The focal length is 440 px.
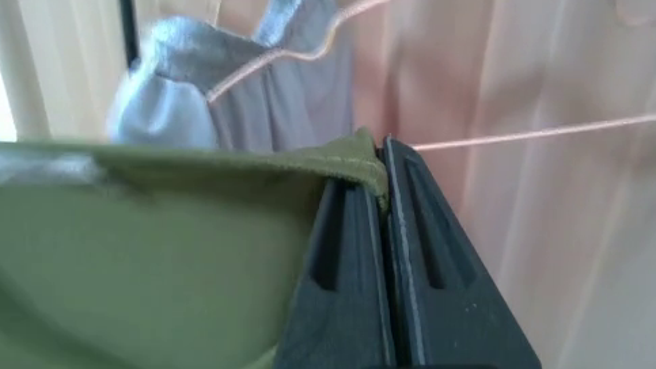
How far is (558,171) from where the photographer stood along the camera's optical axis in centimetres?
49.9

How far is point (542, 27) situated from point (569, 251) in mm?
267

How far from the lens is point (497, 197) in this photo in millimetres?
560

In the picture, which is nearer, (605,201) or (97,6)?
(605,201)

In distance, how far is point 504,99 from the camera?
1.667 ft

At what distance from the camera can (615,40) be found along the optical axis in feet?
1.371

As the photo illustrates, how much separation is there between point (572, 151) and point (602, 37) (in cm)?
12.4

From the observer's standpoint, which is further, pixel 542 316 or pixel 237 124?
pixel 542 316

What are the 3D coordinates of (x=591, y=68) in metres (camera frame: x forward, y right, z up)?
(0.440, 0.274, 0.120)

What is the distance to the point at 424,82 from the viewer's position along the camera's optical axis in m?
0.567

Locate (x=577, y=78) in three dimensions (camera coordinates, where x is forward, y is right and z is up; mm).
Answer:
(451, 266, 113)

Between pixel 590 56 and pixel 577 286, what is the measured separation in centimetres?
27.9

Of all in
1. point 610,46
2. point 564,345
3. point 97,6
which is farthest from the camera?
point 97,6

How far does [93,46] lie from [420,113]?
0.861 m

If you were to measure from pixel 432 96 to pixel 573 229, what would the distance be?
0.236 m

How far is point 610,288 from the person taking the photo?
1.662 ft

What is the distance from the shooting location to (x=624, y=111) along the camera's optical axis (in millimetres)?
435

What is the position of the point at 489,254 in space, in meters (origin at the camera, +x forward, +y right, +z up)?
(0.598, 0.223, -0.096)

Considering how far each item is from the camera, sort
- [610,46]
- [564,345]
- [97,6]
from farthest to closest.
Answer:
[97,6], [564,345], [610,46]

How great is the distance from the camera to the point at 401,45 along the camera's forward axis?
1.869 ft

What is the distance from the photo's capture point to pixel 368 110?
0.641 m

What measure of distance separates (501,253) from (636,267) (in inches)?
6.06

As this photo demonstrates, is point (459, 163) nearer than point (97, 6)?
Yes
